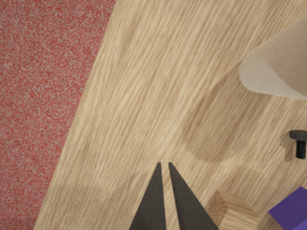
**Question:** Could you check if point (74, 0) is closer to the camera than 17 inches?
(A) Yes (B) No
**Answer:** (B)

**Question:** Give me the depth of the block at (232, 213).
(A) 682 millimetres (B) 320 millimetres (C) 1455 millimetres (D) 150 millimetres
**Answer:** (D)

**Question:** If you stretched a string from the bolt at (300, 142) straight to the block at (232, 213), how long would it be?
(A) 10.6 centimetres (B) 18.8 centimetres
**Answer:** (A)

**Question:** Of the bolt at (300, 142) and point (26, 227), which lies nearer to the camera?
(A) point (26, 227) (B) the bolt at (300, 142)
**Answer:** (B)

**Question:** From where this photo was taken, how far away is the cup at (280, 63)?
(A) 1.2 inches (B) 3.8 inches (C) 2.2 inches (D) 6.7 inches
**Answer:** (B)

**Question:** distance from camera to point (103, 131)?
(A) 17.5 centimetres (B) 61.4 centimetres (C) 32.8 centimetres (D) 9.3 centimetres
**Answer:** (A)

